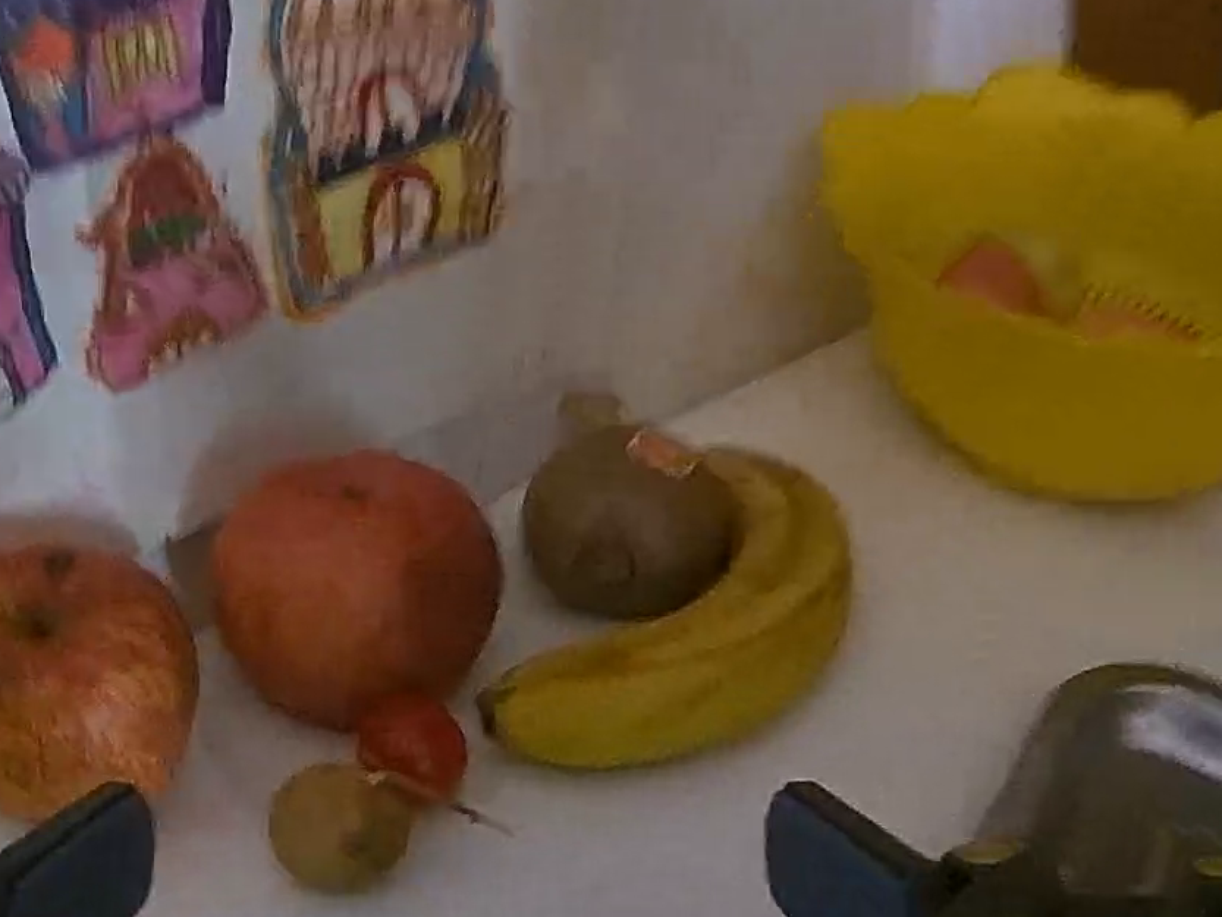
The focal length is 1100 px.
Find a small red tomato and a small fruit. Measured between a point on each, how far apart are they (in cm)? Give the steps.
Small red tomato: at (411, 738), depth ≈ 23.8 cm
Small fruit: at (338, 823), depth ≈ 21.4 cm
Offset in the image plane ≈ 1.9 cm
Depth offset = 23.8 - 21.4 = 2.4 cm
Straight-line distance = √(offset in the image plane² + depth offset²) = √(1.9² + 2.4²) = 3.1 cm
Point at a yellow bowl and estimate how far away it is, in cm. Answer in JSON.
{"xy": [1209, 222], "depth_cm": 35.6}
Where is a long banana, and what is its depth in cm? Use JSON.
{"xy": [712, 672], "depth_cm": 24.6}
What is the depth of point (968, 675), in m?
0.28
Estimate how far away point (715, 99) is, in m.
0.36
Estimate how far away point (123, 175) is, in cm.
23.4
